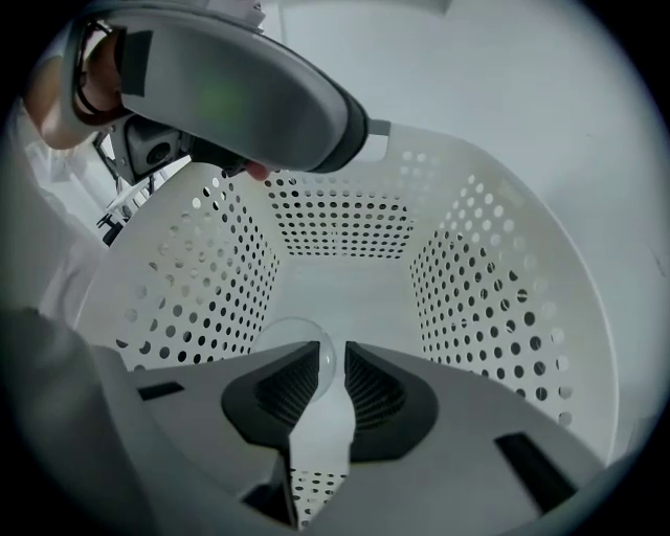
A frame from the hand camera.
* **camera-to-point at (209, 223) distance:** 11.5 cm
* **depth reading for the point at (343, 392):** 18.1 cm
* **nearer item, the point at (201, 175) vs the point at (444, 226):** the point at (201, 175)
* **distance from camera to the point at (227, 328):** 14.0 cm
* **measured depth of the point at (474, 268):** 11.5 cm
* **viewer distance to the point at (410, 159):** 13.5 cm
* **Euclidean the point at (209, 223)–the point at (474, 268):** 23.9 cm
